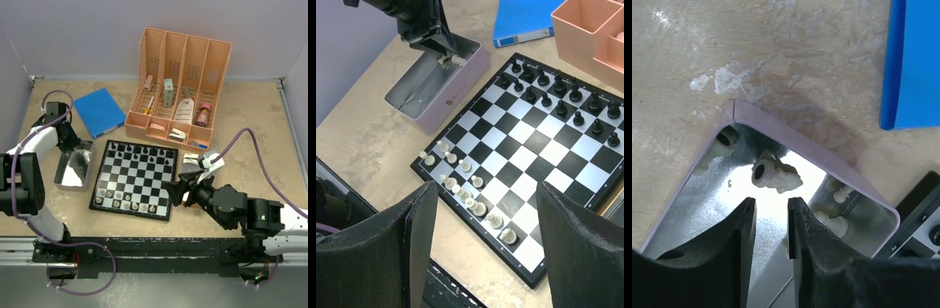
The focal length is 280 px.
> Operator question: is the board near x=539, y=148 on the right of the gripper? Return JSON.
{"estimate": true}
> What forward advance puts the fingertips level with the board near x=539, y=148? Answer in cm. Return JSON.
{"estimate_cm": 19}
